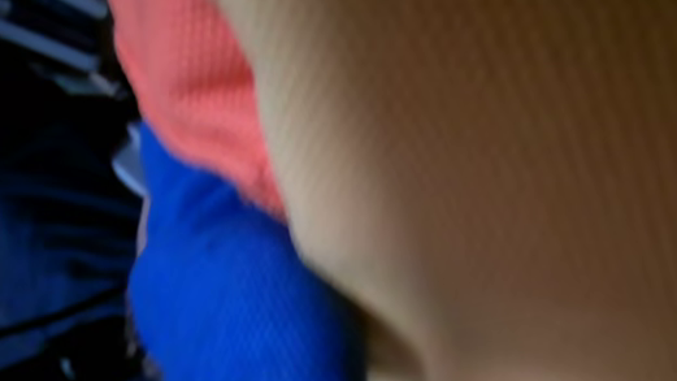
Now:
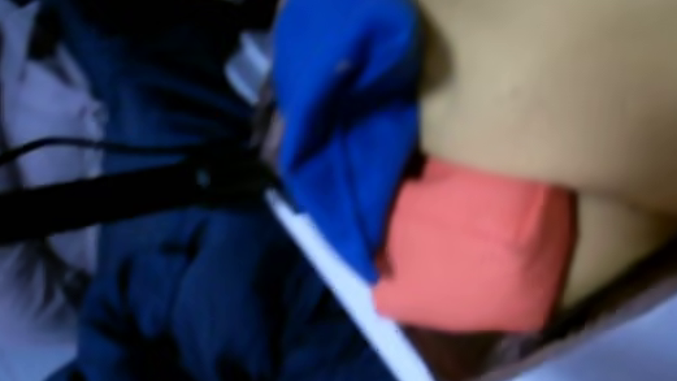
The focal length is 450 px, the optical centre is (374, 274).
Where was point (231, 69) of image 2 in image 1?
[118, 165]
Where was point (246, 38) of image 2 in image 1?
[132, 131]
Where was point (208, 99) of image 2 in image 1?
[92, 204]
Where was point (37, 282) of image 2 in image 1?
out of view
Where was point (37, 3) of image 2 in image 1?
out of view
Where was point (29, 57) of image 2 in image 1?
out of view
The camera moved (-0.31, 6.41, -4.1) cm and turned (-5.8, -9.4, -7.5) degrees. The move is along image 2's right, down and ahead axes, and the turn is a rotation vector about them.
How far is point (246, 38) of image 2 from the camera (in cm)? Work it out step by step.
In image 1: (132, 131)
Lens distortion: small
With the camera's turn undone = (132, 131) rotated by (5.8, 9.4, 7.5) degrees = (235, 66)
Parallax in y = 66 - 38 = 28 px
Pixels from centre = 66 - 274 = -208 px
Depth = (focal length * move down - pixels from centre * move ahead) / parallax = (450 * 6.41 - (-208) * (-4.1)) / 28 = (2884.5 - 852.8) / 28 = 2031.7 / 28 = 72.6 cm
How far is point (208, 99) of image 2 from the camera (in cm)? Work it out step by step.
In image 1: (92, 204)
Lens distortion: small
With the camera's turn undone = (92, 204) rotated by (5.8, 9.4, 7.5) degrees = (194, 134)
Parallax in y = 134 - 99 = 35 px
Pixels from centre = 134 - 274 = -140 px
Depth = (focal length * move down - pixels from centre * move ahead) / parallax = (450 * 6.41 - (-140) * (-4.1)) / 35 = (2884.5 - 574) / 35 = 2310.5 / 35 = 66.0 cm
